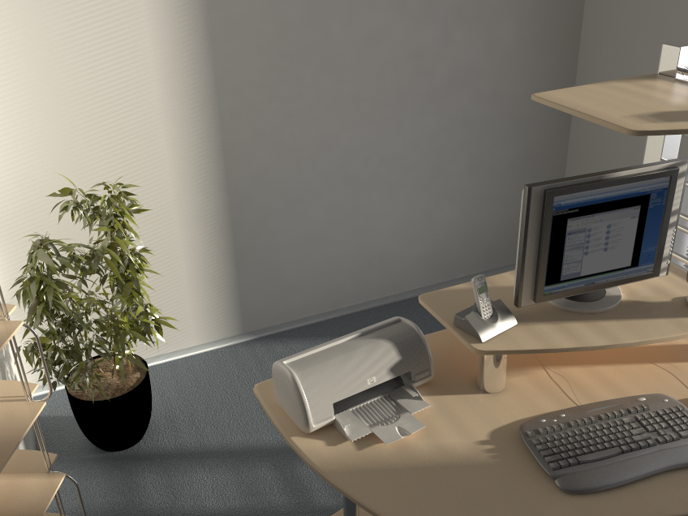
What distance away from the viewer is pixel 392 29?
330cm

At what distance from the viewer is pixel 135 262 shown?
8.95 feet

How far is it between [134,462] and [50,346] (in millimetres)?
648

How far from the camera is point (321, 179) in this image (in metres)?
3.47

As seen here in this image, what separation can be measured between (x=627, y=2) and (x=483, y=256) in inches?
58.4

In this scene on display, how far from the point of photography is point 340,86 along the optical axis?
10.8 ft

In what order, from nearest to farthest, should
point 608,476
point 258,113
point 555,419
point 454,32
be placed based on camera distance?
point 608,476, point 555,419, point 258,113, point 454,32

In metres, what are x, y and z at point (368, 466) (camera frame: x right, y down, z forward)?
(0.06, 0.53, 1.83)

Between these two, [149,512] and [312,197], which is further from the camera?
[312,197]

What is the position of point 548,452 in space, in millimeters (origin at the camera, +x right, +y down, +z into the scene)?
(509, 485, 1818)

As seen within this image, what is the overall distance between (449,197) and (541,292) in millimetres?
1808

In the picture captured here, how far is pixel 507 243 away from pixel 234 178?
1.70m

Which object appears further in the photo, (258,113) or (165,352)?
(165,352)

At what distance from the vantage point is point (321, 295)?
3.76 metres

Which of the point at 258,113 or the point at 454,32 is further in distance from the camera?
the point at 454,32

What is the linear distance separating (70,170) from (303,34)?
1.15 m

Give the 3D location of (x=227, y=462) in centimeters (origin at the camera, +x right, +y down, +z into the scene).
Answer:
(-47, 82, 288)

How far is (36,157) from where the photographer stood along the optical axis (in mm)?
2886

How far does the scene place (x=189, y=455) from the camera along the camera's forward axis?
2.92 meters

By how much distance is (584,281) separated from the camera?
2114mm

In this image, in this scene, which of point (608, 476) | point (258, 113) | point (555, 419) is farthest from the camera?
point (258, 113)

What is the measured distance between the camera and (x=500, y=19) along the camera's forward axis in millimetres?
3507

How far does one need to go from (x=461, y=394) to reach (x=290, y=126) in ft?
5.50
